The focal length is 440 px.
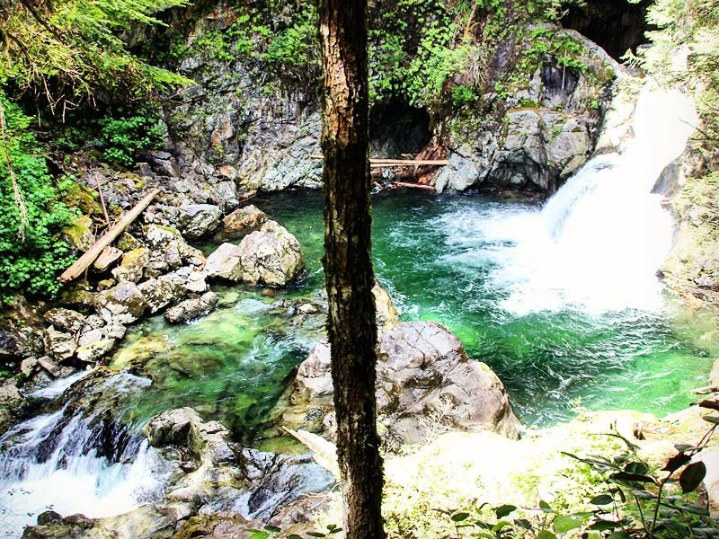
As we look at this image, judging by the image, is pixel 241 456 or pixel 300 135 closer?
pixel 241 456

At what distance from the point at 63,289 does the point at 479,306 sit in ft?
24.2

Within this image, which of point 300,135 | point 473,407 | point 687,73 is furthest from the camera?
point 300,135

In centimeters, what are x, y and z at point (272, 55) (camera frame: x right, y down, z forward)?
(-275, -680, 1388)

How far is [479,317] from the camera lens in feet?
25.9

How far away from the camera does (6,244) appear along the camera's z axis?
6.97m

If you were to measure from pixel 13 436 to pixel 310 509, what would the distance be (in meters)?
4.29

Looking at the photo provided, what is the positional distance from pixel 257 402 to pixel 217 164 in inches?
372

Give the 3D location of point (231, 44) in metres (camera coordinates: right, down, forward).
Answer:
(-4.04, -7.10, 13.79)

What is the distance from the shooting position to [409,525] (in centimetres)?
284

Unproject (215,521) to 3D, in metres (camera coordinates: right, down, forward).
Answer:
(-1.26, 2.20, 3.81)

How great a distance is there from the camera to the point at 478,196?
13.3 m

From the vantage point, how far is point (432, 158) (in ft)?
47.1

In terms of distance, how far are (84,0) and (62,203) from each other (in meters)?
4.42

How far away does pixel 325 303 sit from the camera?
814cm

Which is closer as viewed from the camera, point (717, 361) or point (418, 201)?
point (717, 361)

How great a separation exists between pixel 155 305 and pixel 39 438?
2.89m

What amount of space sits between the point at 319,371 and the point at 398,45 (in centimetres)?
1212

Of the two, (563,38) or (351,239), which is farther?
(563,38)

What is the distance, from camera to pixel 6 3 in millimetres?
5734

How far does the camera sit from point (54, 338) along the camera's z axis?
6.78 meters

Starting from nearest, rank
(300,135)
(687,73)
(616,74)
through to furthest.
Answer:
1. (687,73)
2. (616,74)
3. (300,135)

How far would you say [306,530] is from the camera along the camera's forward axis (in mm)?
3150
